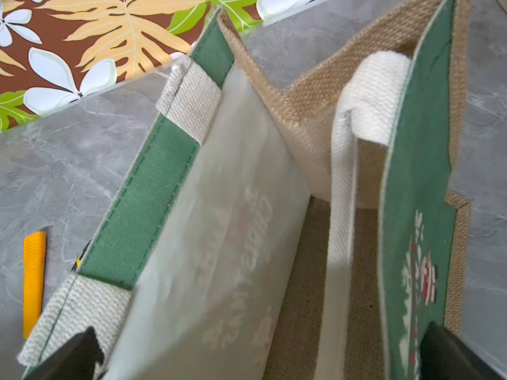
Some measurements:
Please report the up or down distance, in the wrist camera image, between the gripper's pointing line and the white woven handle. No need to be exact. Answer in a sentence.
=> Offset is 54 mm up.
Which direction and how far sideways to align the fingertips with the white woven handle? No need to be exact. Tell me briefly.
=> Maybe 45 mm to the right.
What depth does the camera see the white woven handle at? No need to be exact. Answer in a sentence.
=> It's roughly 125 mm from the lens.
